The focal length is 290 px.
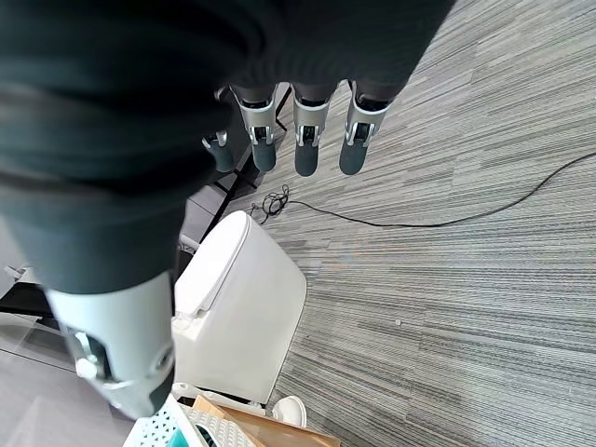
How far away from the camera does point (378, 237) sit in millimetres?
1034

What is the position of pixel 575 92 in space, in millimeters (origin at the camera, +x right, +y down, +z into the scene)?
(785, -390, 769)

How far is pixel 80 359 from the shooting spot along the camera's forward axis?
74 millimetres

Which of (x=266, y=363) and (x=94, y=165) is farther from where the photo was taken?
(x=266, y=363)

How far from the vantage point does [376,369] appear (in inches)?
31.30

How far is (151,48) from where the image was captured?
4.8cm

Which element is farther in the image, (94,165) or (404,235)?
(404,235)

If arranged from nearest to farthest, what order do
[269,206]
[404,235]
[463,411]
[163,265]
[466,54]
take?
[163,265], [463,411], [404,235], [466,54], [269,206]

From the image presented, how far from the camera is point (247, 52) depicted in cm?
6.4

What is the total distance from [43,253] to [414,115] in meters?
1.418

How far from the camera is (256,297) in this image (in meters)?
0.997

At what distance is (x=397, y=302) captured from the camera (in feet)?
2.802

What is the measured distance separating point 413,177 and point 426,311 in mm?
510

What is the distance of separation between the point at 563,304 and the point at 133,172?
2.627ft

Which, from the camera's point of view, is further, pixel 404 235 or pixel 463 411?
pixel 404 235

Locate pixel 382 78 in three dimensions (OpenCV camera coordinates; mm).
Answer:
(28, -45, 83)

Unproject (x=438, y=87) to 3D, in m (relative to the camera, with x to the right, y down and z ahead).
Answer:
(0.636, -0.621, 1.208)

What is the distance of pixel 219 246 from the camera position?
1044 millimetres

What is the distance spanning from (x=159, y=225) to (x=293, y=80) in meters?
0.055

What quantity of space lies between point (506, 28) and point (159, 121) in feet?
5.014

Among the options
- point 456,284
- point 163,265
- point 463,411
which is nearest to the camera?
point 163,265

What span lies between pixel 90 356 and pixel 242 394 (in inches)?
38.28

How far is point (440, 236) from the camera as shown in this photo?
2.822ft
